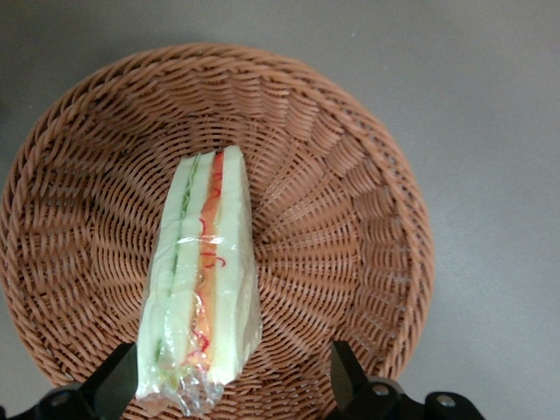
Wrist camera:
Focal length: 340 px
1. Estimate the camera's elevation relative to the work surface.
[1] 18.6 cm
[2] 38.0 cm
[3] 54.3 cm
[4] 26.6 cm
4
